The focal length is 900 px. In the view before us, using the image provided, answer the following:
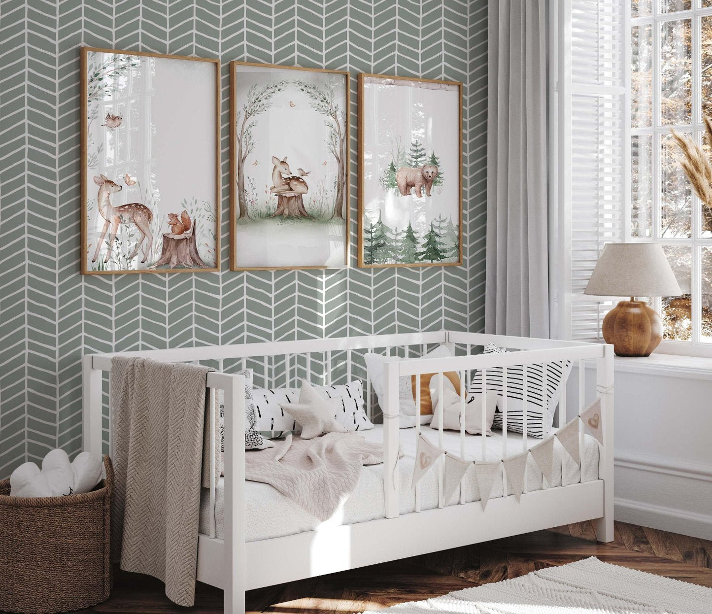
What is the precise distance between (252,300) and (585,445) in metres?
1.34

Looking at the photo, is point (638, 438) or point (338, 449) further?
point (638, 438)

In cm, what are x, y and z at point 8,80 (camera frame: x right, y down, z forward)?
(-113, -74, 293)

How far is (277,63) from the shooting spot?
3.47 meters

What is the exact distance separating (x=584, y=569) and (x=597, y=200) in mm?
1617

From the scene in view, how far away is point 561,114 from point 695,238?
2.46 ft

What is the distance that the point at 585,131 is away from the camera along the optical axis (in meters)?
3.78

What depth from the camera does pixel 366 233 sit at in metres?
3.72

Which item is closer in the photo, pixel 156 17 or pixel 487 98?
pixel 156 17

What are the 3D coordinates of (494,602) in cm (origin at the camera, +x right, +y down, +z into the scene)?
(39, 84, 257)

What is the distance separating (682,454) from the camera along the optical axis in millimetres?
3342

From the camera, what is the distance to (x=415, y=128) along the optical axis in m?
3.82

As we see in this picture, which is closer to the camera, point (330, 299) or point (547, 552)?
point (547, 552)

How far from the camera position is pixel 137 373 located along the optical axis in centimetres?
265

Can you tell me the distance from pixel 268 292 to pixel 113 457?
97cm

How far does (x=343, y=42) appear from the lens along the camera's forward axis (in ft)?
11.9

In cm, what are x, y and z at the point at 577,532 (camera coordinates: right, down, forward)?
(83, 84, 337)

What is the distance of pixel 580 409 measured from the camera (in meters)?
3.12

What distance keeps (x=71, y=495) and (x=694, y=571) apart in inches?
76.7

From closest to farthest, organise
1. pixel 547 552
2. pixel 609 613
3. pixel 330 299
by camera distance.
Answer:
pixel 609 613 < pixel 547 552 < pixel 330 299

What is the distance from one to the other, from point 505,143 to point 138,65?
5.27 feet

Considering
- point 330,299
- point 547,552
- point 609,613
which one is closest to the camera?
point 609,613

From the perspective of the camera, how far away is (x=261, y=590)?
2734 millimetres
